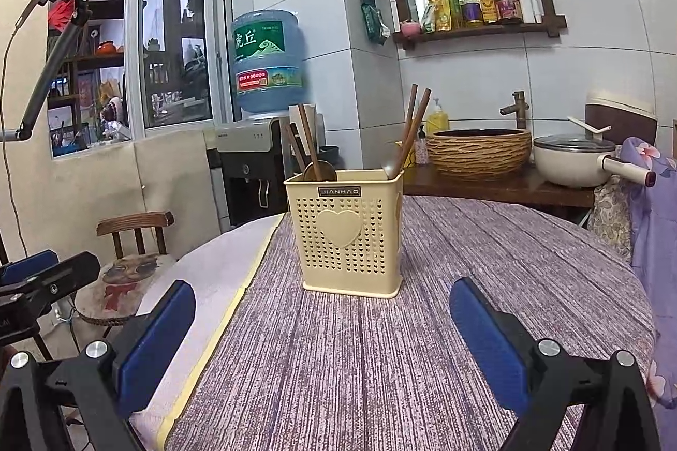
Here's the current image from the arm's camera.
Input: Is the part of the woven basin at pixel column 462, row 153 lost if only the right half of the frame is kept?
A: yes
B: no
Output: B
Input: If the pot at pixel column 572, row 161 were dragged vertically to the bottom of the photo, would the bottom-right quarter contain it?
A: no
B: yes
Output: B
